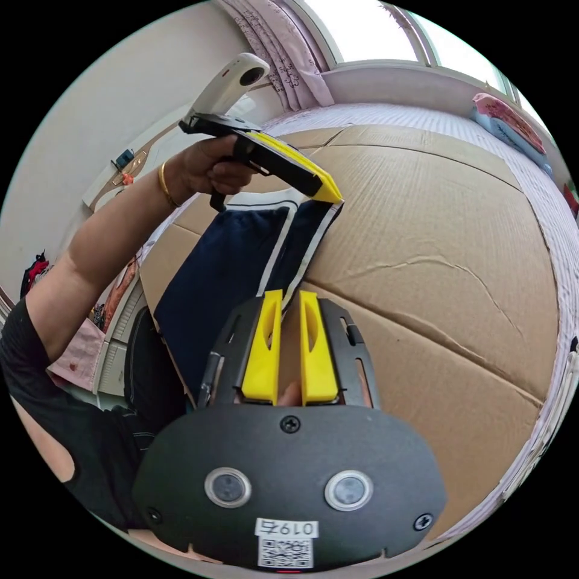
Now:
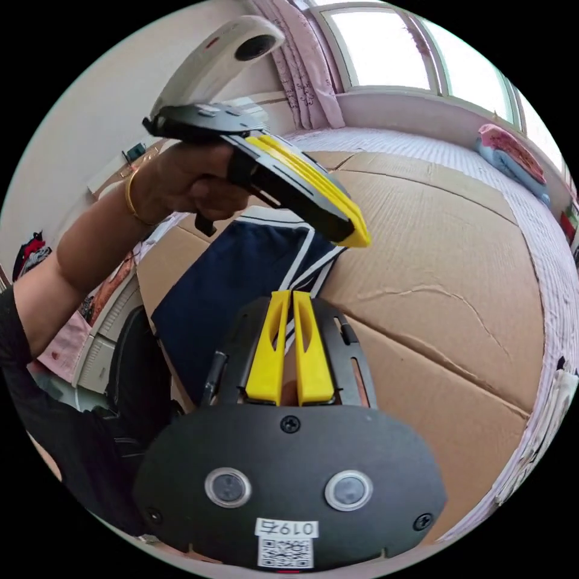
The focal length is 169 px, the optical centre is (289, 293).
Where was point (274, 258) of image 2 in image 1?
[259, 242]
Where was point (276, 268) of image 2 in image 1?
[261, 252]
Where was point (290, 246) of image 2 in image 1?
[272, 228]
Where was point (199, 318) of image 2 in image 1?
[193, 310]
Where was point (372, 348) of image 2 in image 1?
[365, 330]
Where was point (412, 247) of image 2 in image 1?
[407, 216]
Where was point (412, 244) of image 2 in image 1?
[407, 213]
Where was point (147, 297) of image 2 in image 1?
[149, 296]
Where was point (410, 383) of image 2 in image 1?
[407, 367]
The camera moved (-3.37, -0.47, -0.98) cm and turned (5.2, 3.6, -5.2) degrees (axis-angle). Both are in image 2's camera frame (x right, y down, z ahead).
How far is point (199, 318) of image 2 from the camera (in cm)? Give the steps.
Match in image 1: (193, 310)
Lens distortion: too large to triangulate
Depth ~ 27.0 cm
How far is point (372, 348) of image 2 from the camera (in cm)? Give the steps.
Match in image 1: (365, 330)
Lens distortion: too large to triangulate
Depth ~ 18.7 cm
